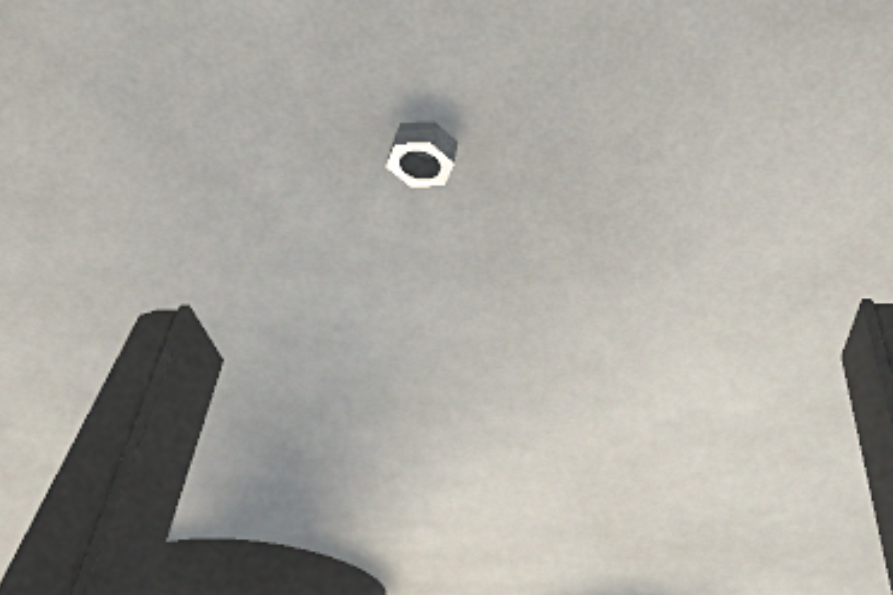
Query: With 3 inches more along my pointing direction, would I still be short of the nut? Return a boolean.
Result: False
Query: With 0.8 inches more along my pointing direction, would I still be short of the spot at pixel (352, 562)? Return a boolean.
Result: True
Query: Give the horizontal offset in the image from the fingertips to the nut. [inches]
Result: 0.8 inches to the left.
Query: What's the horizontal offset of the spot at pixel (352, 562) from the tool tip in this view? [inches]
Result: 2.8 inches to the left.
